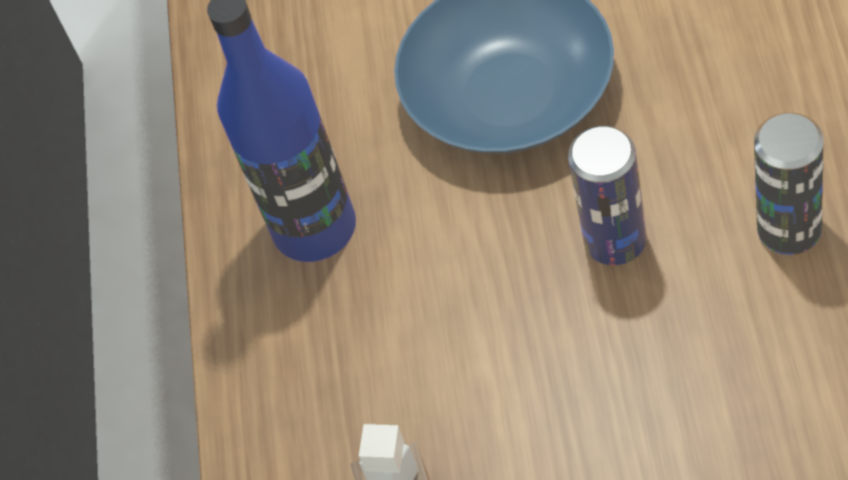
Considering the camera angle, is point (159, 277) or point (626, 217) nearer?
point (626, 217)

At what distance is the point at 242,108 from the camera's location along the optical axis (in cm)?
146.2

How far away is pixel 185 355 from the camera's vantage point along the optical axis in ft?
7.616

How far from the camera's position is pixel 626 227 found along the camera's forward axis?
5.011 ft

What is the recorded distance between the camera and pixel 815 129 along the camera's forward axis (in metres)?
1.455

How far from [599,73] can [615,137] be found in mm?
181

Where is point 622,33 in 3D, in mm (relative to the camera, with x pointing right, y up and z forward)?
(179, 186, 1705)

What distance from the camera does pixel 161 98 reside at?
2.546 metres

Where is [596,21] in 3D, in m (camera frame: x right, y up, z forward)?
(0.152, 0.193, 1.665)

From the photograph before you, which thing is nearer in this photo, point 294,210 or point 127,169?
point 294,210

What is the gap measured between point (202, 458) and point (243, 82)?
1.041 ft

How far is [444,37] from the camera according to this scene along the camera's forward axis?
1709 mm

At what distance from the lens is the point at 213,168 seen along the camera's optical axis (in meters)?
1.701

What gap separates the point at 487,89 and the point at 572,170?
0.768 feet

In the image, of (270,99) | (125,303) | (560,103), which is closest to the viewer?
(270,99)

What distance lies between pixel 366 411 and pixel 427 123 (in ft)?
0.882

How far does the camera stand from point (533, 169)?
1.642 m

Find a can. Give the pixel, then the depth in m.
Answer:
(608, 195), 1.483 m
